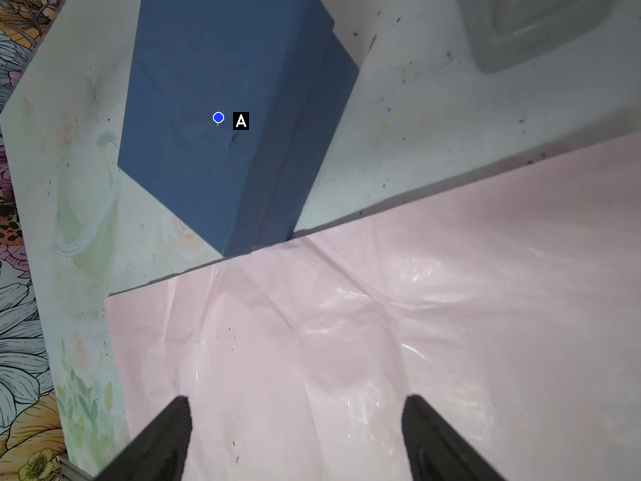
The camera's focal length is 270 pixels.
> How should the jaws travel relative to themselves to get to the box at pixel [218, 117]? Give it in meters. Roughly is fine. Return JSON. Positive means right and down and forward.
{"right_m": -0.04, "down_m": -0.08, "forward_m": 0.11}
